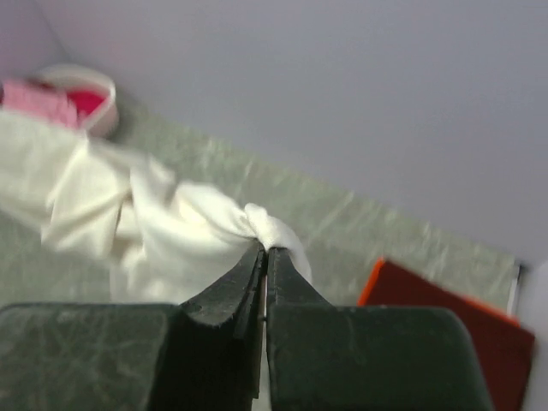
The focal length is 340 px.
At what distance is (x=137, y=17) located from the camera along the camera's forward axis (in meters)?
0.639

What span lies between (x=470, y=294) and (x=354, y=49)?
1.527 feet

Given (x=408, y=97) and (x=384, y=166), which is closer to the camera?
(x=408, y=97)

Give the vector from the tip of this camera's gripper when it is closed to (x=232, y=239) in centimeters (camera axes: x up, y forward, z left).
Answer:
(0.1, 1.2, 1.8)

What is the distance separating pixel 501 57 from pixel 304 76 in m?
0.276

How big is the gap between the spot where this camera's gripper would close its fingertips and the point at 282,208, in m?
0.560

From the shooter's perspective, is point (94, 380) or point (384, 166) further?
point (384, 166)

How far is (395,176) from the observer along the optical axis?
626mm

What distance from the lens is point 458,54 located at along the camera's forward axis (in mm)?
413

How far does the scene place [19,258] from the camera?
26.34 inches

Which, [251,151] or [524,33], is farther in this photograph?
[251,151]

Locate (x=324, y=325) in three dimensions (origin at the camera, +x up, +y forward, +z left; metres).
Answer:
(-0.012, 0.033, -0.004)

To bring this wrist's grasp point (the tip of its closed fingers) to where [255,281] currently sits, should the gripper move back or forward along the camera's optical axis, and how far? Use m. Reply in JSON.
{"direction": "back", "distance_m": 0.054}

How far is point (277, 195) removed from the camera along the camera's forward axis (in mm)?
726

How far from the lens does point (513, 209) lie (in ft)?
1.800

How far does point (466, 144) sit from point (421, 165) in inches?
3.38

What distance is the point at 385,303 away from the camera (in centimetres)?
54.6

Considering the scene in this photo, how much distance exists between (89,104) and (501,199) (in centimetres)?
91.6

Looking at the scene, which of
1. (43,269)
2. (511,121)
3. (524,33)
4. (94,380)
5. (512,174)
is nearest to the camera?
(94,380)

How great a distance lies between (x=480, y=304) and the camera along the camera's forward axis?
1.814ft

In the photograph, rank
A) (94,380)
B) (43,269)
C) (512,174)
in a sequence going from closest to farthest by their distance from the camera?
(94,380)
(512,174)
(43,269)

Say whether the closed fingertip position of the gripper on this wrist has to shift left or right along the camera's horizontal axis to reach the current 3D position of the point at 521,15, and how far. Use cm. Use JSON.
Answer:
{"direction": "right", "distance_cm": 26.1}

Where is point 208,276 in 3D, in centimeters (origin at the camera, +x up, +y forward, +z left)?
(-3.7, 17.4, 3.7)

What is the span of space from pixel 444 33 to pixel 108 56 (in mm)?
728

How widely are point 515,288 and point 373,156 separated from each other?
35.5 cm

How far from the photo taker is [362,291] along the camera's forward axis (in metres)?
0.609

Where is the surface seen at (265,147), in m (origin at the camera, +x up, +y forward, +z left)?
(0.125, 0.752, 0.035)
